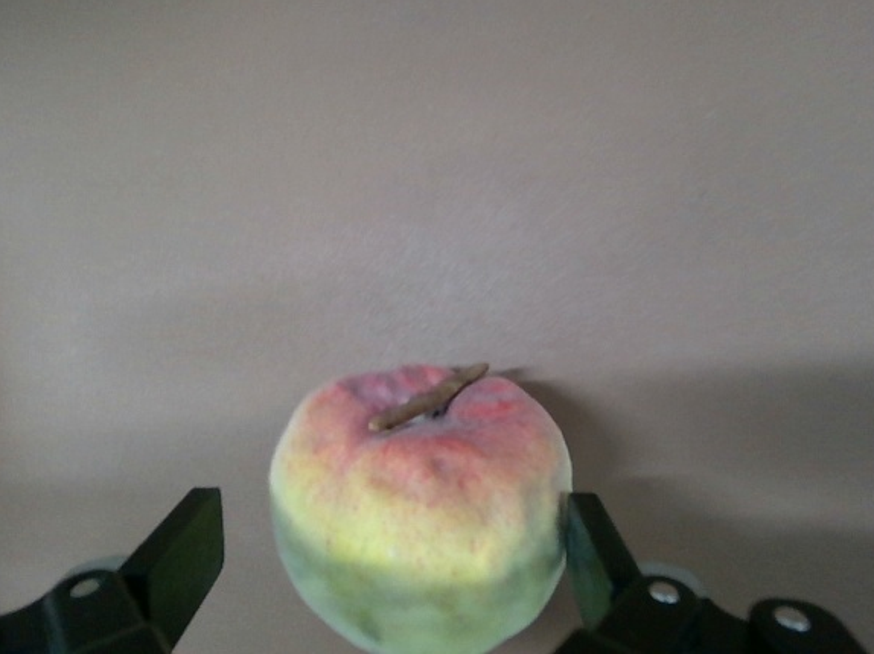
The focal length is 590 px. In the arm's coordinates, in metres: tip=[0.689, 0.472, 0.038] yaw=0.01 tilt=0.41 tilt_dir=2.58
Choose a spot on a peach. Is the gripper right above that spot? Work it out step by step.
Peach: pixel (419, 510)
Spot straight below the gripper: (399, 505)
Offset right in the image: about 0.017 m
Offset up in the image: about 0.008 m
Image right, in the arm's axes = (cos(yaw), sin(yaw)) = (cos(0.01), sin(0.01)) = (1.000, 0.010)
Image up, in the arm's axes = (-sin(yaw), cos(yaw)) = (-0.010, 1.000)
Move = offset right * image right + offset up * image up = 0.017 * (1.000, 0.010) + 0.008 * (-0.010, 1.000) = (0.017, 0.008) m
Goal = tip + move = (0.689, 0.472) + (0.017, 0.008) = (0.706, 0.480) m
Distance to move = sqrt(0.017^2 + 0.008^2) = 0.019 m
Lined up (within 0.02 m)? 0.019 < 0.02, so yes
